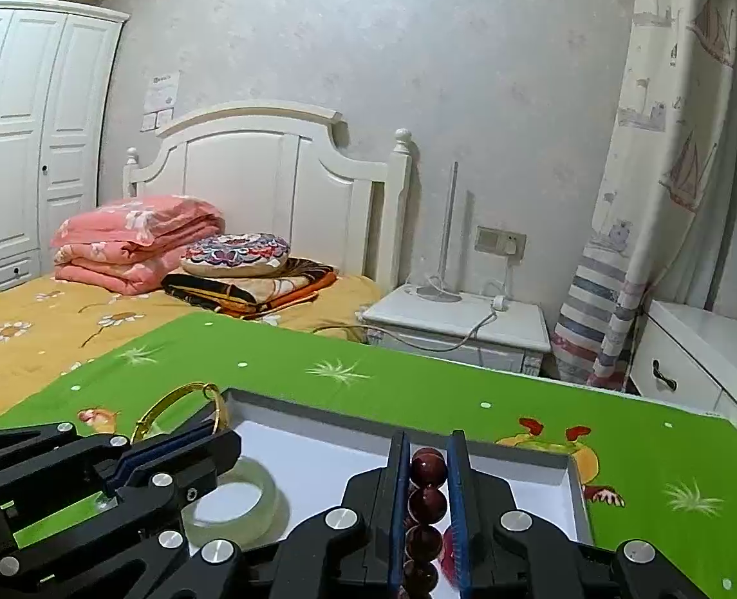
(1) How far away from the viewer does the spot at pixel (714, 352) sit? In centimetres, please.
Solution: 43.1 cm
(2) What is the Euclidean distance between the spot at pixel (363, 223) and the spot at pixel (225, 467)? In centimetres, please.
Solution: 135.9 cm
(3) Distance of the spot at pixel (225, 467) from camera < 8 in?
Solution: yes
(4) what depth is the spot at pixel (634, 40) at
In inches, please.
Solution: 32.8 in
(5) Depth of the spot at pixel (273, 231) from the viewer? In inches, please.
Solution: 63.0 in
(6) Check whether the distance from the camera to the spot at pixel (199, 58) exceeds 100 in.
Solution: no
